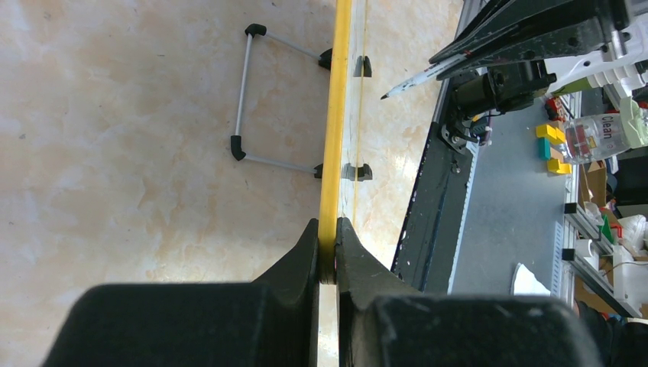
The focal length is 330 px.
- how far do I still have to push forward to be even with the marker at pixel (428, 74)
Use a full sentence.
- In the pointing direction, the distance still to close between the jaws and the marker at pixel (428, 74) is 18.9 cm.
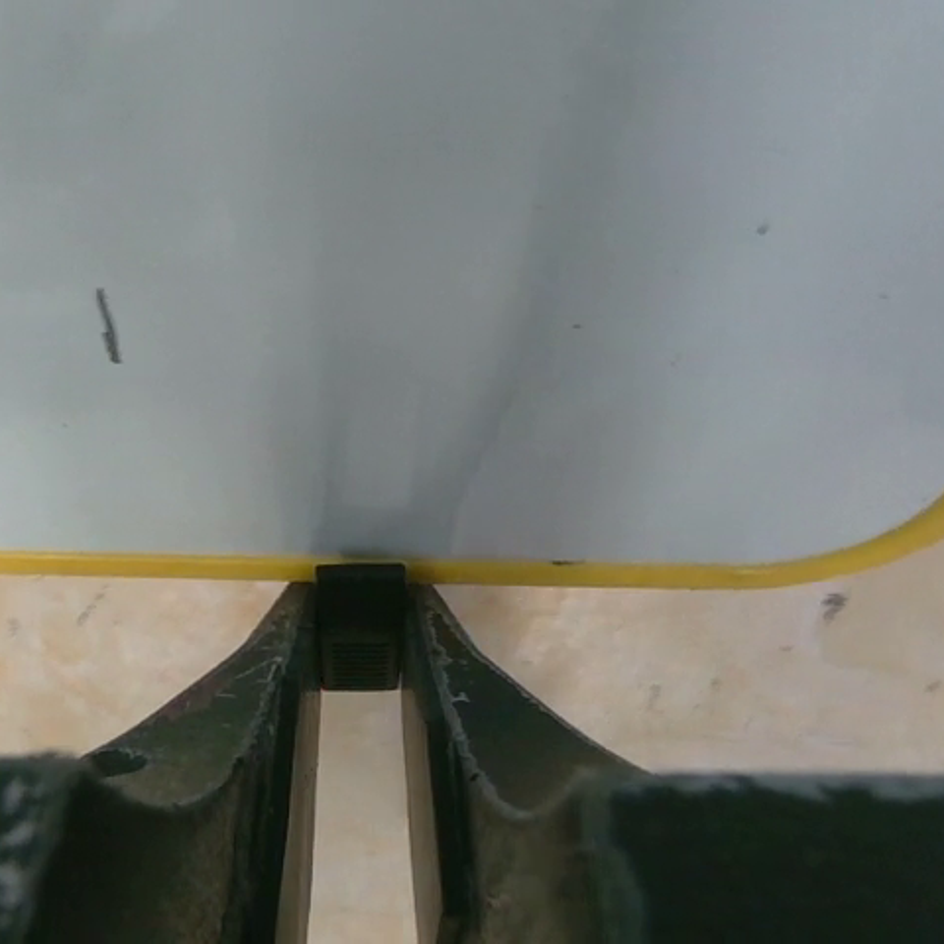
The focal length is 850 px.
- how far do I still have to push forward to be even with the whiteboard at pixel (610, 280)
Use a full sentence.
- In the pointing direction, the distance still to close between the jaws and the whiteboard at pixel (610, 280) is 2.2 cm.
